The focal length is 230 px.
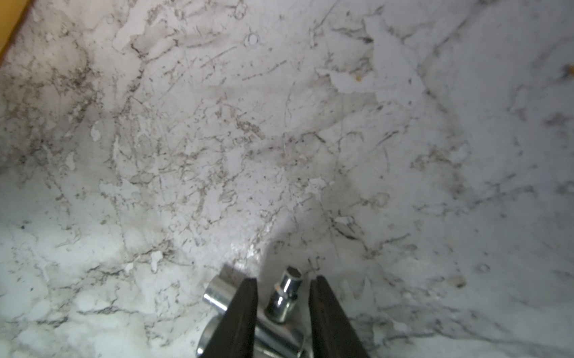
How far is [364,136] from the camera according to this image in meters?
0.090

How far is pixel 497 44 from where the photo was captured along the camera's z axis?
7.7 centimetres

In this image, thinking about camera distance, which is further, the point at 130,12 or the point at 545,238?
the point at 130,12

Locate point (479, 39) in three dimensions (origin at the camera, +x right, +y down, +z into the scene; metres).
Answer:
(0.067, -0.046, 0.077)

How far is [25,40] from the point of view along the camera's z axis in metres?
0.124

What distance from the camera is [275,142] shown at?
9.9cm

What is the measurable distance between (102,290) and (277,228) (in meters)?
0.115

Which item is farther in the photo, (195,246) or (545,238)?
(195,246)

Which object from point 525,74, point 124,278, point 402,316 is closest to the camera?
point 525,74

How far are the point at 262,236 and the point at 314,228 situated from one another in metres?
0.025

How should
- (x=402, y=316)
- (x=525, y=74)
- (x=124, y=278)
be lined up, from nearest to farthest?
(x=525, y=74) < (x=402, y=316) < (x=124, y=278)

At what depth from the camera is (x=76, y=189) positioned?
0.129 m

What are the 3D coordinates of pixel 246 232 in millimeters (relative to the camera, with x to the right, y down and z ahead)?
(-19, 23, 108)

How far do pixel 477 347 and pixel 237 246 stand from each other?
0.336 feet

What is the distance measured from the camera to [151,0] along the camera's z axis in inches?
4.05

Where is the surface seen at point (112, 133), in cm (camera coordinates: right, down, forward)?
(-9.4, -2.3, 11.9)

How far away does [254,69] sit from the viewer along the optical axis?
0.097 m

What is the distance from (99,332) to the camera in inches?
5.48

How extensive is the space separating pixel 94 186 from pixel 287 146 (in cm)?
11.3

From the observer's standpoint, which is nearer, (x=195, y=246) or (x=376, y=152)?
(x=376, y=152)

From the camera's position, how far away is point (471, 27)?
0.077m

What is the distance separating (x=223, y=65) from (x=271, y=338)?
113mm

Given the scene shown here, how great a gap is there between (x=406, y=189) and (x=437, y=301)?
43 mm
